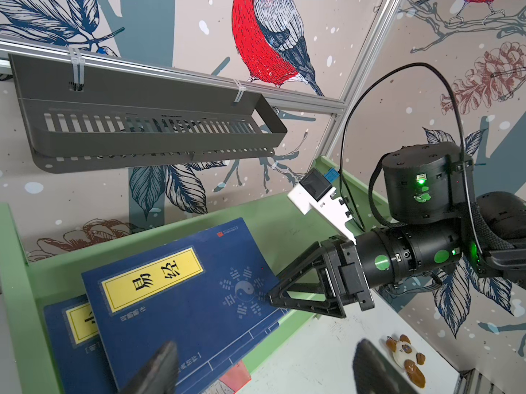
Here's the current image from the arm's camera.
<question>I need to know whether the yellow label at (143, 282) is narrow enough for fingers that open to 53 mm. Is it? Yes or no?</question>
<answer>Yes.</answer>
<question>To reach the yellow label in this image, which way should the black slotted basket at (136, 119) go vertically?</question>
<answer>Down.</answer>
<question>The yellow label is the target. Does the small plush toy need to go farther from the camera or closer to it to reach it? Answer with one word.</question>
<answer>Closer.</answer>
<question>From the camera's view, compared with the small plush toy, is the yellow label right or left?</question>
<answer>Left.</answer>
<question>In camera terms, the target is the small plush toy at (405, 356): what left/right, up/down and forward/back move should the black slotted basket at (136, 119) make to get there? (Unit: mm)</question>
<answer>567 mm right, 484 mm down, 220 mm forward.</answer>
